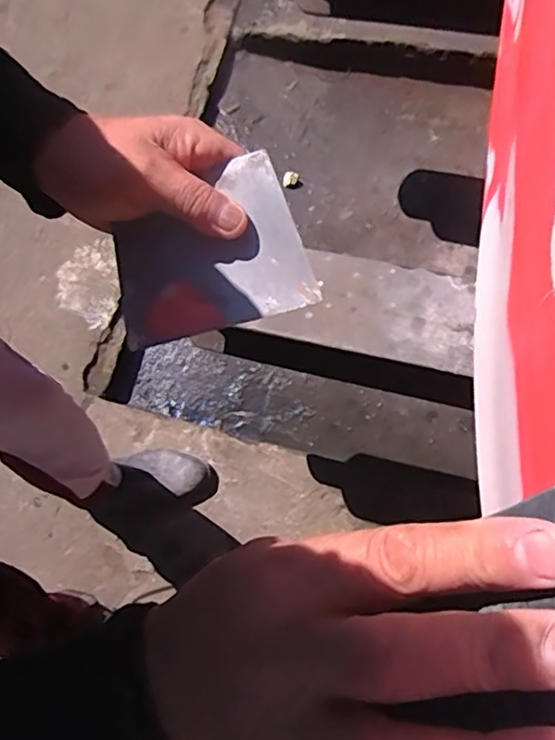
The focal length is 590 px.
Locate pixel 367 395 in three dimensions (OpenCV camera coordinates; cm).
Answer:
(18.8, 5.3, 122.4)

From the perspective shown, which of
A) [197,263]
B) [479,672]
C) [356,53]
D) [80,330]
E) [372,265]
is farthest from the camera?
[356,53]

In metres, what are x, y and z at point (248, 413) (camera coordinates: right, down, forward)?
(-0.060, 0.090, 1.235)

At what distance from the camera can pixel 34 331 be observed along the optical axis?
4.055 ft

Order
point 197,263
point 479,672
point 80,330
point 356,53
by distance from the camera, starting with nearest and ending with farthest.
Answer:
point 479,672 < point 197,263 < point 80,330 < point 356,53

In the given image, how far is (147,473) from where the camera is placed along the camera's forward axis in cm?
108.1

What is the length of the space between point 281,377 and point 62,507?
1.673 feet

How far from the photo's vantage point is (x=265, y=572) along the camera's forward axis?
185 millimetres

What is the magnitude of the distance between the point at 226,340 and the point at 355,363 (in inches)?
8.00

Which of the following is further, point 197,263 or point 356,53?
point 356,53

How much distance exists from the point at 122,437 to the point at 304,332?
1.862 feet

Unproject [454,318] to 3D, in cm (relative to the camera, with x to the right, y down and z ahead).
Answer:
(21.8, -6.4, 72.4)

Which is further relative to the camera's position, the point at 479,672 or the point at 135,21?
the point at 135,21

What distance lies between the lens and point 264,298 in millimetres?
331

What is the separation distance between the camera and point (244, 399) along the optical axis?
4.104 feet

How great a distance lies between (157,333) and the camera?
35.0 centimetres

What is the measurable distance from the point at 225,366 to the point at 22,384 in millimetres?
616

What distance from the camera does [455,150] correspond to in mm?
1364

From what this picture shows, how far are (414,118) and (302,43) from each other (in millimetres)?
347

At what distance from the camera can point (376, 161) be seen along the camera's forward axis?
1.364m

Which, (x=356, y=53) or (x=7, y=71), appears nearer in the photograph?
(x=7, y=71)

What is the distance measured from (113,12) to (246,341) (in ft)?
3.719

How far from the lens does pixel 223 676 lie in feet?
0.633
